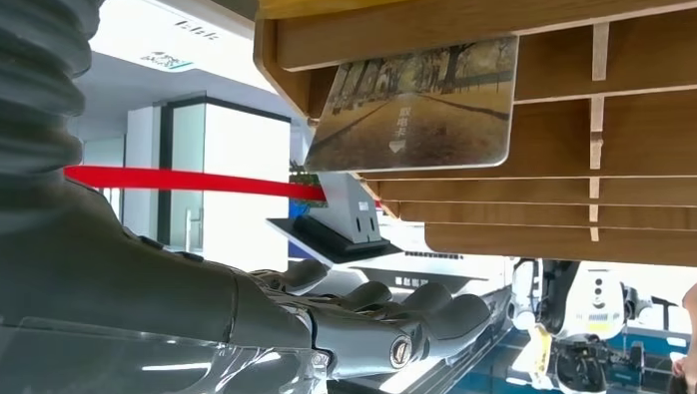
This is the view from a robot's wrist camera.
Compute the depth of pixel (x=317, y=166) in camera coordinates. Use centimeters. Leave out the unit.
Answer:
11.8
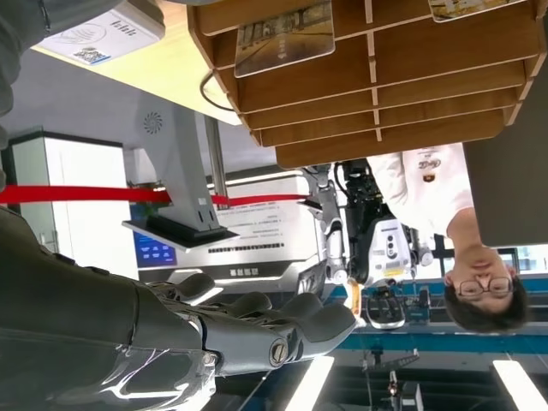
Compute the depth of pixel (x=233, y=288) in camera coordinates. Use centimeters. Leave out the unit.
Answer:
842.4
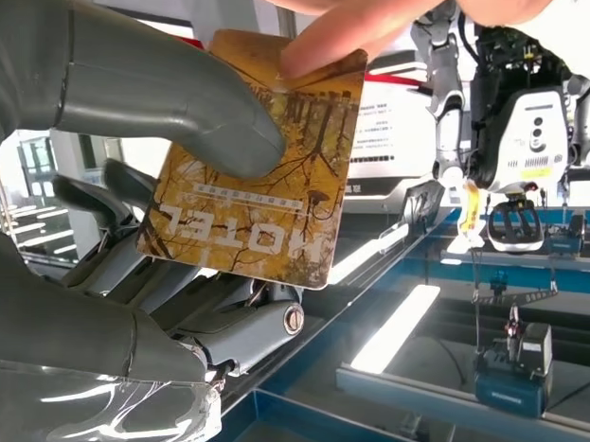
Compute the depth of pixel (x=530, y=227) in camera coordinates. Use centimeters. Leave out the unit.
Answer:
178.6
